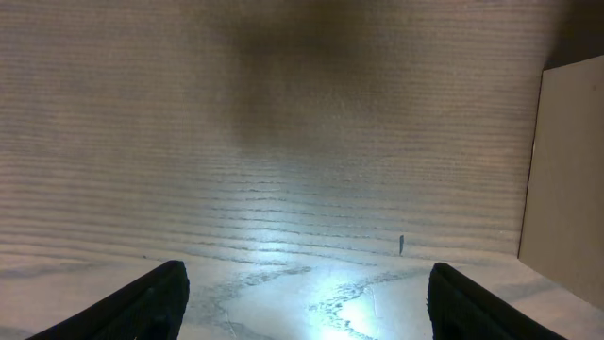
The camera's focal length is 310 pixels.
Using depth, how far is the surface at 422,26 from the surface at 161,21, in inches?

6.7 in

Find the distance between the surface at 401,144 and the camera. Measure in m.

0.208 m

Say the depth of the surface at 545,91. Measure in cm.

20.0 cm

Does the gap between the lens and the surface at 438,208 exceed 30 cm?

no

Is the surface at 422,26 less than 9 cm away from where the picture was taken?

no

